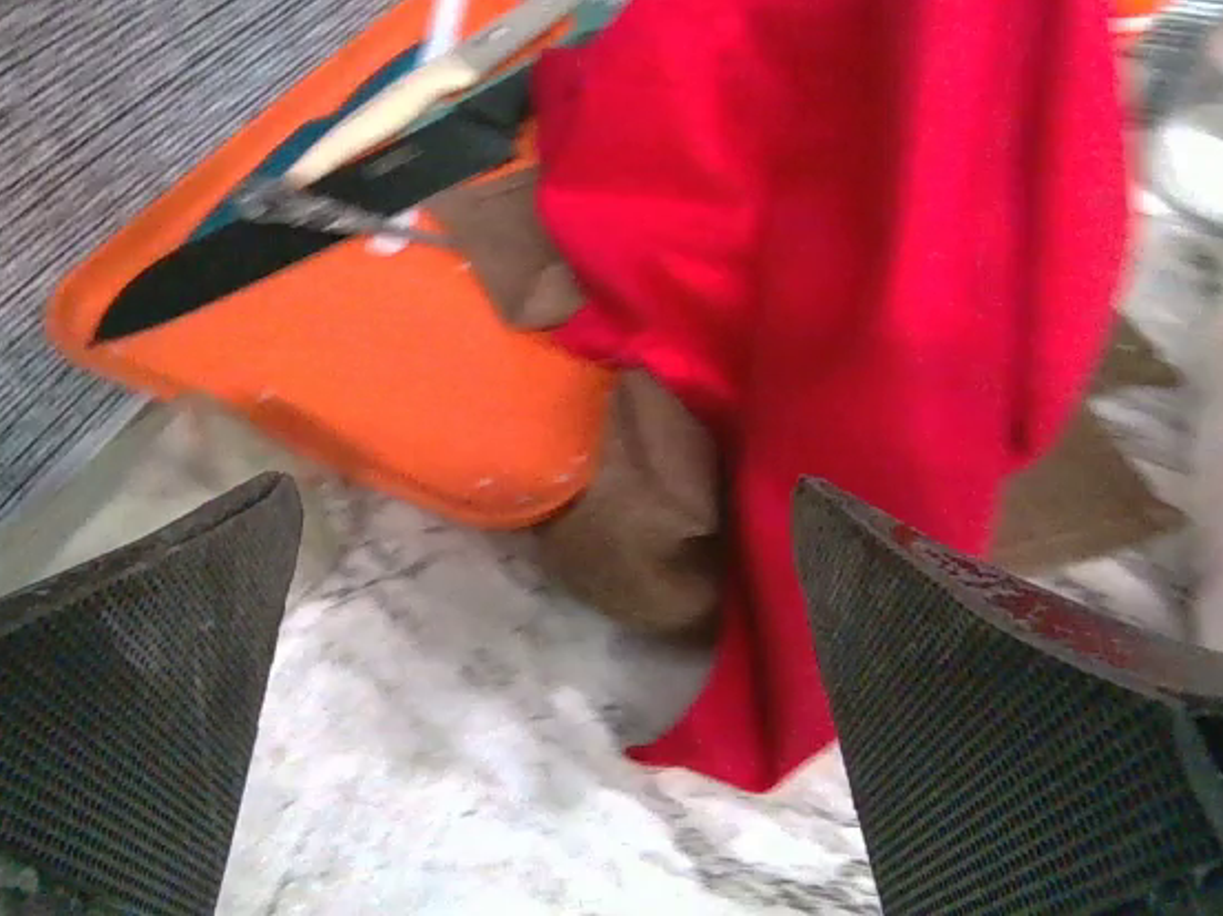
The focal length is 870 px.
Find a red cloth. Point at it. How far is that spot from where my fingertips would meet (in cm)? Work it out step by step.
Where the fingertips would meet: at (513, 492), depth ~ 15.0 cm
Red cloth: at (832, 175), depth ~ 22.5 cm
Ahead = object depth - fingertip depth = 22.5 - 15.0 = 7.5 cm
Right of the fingertips ~ 8.0 cm
Down from the fingertips ~ -7.3 cm
Total distance = sqrt(ahead**2 + right**2 + down**2) = sqrt(7.5**2 + 8.0**2 + (-7.3)**2) = 13.2 cm
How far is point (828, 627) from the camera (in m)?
0.128
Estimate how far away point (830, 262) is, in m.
0.217
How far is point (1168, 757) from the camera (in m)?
0.058
